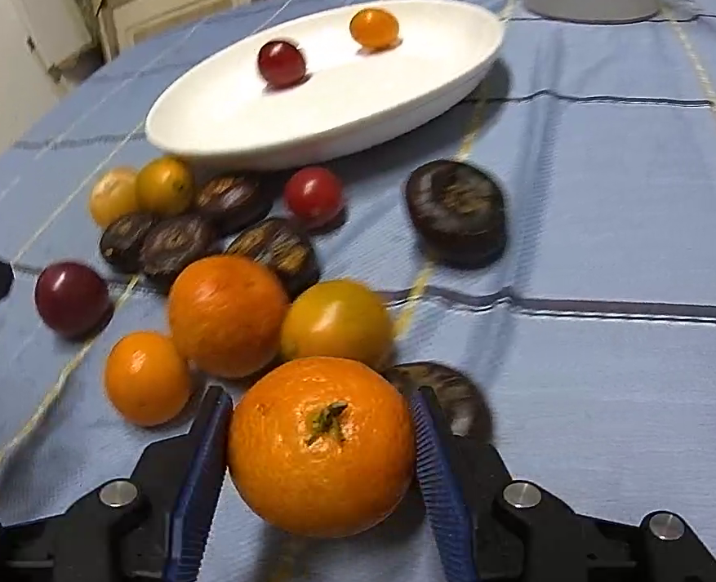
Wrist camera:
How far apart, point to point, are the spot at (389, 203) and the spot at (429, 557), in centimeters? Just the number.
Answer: 16.5
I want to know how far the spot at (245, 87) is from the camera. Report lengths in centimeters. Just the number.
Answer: 38.2
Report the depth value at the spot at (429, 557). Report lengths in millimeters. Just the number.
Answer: 127
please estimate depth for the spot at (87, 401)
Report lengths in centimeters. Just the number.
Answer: 20.1
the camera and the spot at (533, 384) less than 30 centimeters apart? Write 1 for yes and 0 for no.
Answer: 1
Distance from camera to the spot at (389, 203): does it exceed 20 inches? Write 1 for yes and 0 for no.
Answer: 0
